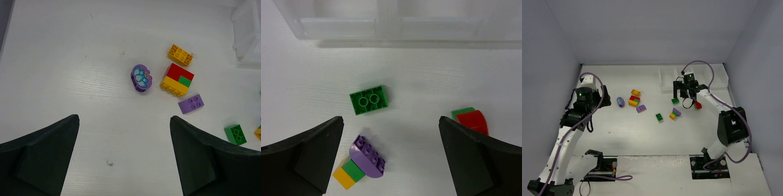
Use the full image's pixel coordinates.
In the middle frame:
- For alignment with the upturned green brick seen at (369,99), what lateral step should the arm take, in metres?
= left: 0.030
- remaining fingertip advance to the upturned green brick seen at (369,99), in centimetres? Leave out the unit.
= 6.4
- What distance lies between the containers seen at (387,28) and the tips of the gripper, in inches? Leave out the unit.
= 4.3
